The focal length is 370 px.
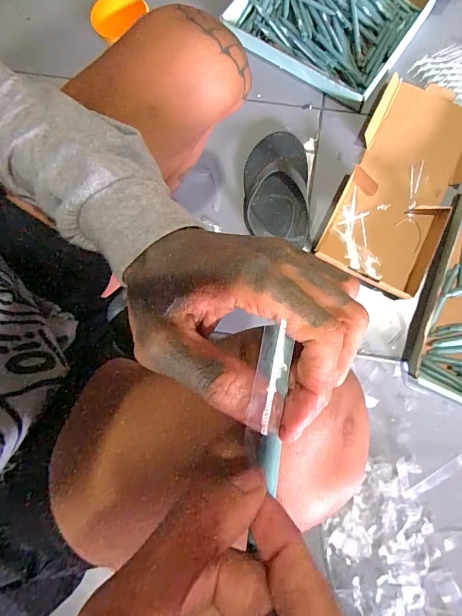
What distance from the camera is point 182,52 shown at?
0.235m

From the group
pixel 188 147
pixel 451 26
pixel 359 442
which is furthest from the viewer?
pixel 451 26

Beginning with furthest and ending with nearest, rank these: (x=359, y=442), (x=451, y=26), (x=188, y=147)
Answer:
(x=451, y=26)
(x=188, y=147)
(x=359, y=442)

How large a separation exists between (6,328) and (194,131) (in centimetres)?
23.9

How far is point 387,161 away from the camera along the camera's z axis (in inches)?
21.20

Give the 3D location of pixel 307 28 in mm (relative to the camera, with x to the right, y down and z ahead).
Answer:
(129, -493, 522)

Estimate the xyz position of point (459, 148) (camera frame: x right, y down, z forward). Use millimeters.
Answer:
(378, -261, 500)

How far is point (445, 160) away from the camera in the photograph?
1.675 ft

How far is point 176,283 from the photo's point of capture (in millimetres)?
198

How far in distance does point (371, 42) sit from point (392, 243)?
361 mm

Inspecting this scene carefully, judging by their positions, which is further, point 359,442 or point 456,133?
point 456,133

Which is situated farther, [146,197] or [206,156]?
[206,156]

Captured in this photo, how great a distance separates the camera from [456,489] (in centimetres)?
55.2

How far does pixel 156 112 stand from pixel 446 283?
483mm

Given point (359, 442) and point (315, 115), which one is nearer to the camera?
point (359, 442)

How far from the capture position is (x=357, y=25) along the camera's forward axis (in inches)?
20.05

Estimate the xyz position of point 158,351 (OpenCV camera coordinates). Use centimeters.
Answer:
(-2.9, 1.3, 18.9)

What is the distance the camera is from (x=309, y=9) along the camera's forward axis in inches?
20.70

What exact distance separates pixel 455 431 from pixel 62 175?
58.3 cm

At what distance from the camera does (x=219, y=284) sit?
0.187 metres

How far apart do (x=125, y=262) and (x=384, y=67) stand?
561 mm

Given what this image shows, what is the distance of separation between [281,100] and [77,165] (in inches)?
18.79

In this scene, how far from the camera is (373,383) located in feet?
1.866
